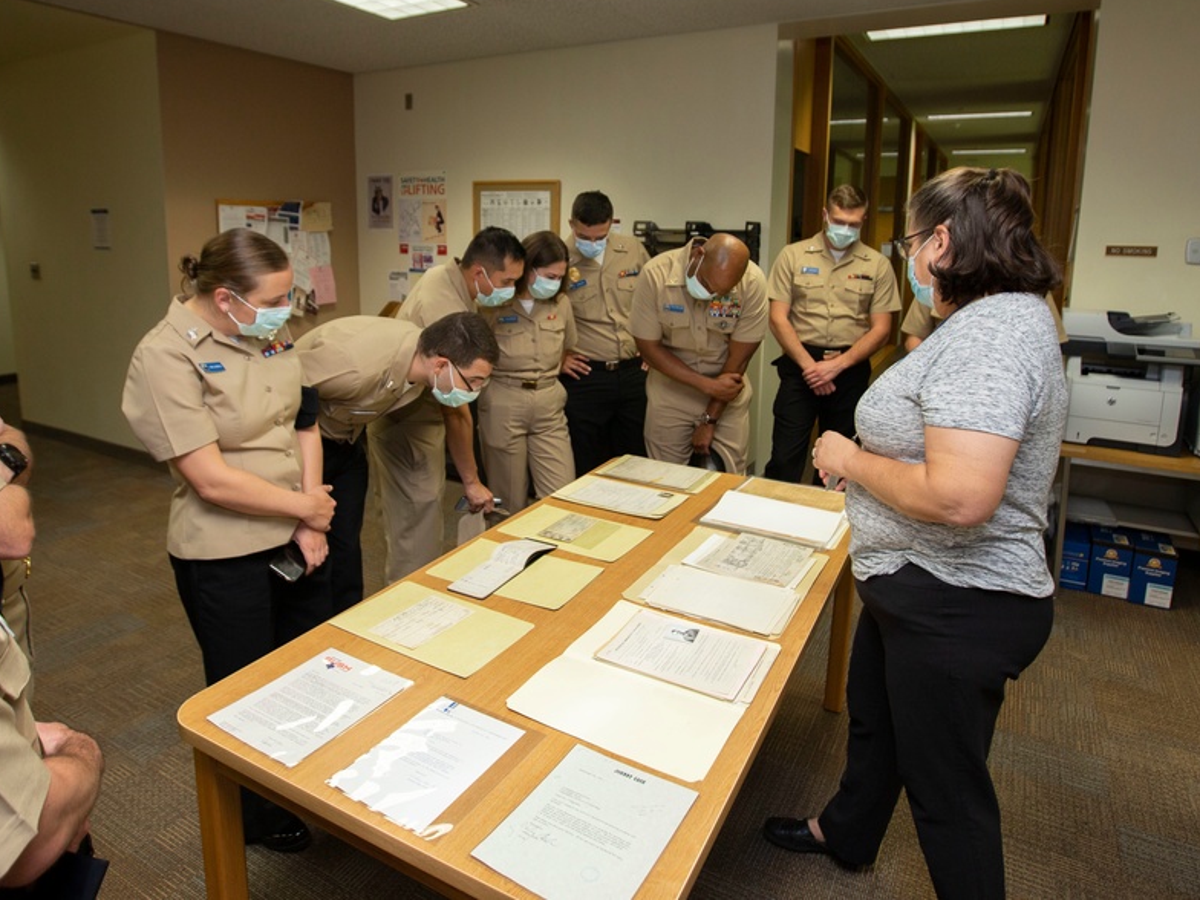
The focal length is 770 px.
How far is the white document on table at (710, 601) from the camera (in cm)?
156.9
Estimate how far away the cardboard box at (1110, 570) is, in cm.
320.1
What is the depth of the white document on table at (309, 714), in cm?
122.6
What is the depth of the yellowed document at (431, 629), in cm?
147.0
